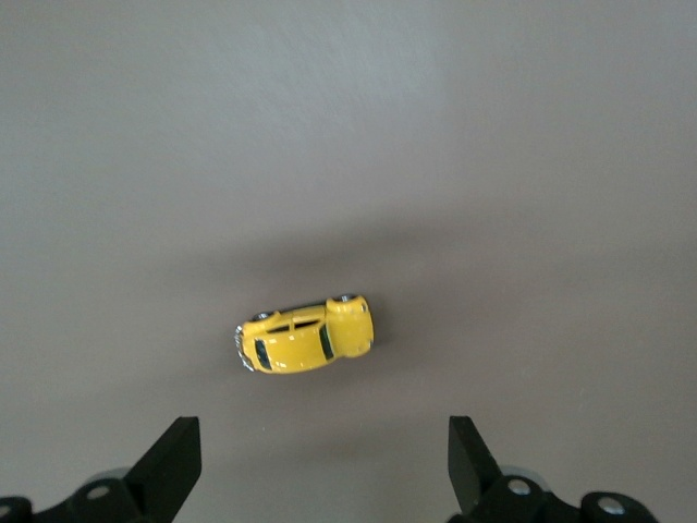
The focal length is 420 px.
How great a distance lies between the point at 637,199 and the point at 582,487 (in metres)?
0.280

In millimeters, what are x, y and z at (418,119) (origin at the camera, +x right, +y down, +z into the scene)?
(49, -108, 311)

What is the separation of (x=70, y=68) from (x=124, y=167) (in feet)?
0.238

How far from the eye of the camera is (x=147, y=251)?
1.068ft

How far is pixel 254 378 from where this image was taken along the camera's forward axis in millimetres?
360

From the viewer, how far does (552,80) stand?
0.308m

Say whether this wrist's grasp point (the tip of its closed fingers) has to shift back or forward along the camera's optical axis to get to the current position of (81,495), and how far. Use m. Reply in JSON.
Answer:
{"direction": "back", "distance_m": 0.061}

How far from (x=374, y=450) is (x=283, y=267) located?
190 millimetres

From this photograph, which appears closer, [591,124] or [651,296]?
[591,124]

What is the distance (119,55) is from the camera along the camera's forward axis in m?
0.289

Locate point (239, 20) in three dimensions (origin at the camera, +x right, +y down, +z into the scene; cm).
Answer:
(-7.7, -16.9, 28.7)

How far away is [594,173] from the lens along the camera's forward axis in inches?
12.94

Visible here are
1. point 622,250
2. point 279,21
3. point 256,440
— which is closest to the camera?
point 279,21

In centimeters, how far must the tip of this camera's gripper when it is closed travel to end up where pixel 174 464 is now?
5.6

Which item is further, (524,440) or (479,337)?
(524,440)

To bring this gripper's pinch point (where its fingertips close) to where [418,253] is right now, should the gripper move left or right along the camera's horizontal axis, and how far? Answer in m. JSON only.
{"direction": "right", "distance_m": 0.064}

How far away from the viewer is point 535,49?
30.2 centimetres

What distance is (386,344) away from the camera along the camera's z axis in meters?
0.358

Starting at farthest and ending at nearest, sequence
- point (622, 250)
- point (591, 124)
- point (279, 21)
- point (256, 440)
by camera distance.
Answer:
point (256, 440)
point (622, 250)
point (591, 124)
point (279, 21)

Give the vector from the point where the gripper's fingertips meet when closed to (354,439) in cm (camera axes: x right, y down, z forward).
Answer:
(1.3, 9.5, 21.7)

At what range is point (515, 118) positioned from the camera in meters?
0.314

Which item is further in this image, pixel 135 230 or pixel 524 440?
pixel 524 440

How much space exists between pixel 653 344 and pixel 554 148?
0.202 meters

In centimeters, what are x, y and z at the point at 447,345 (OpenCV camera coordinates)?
(8.1, 6.8, 36.1)

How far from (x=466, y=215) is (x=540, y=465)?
0.843ft

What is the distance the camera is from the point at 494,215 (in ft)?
1.093

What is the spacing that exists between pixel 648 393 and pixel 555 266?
16.2 centimetres
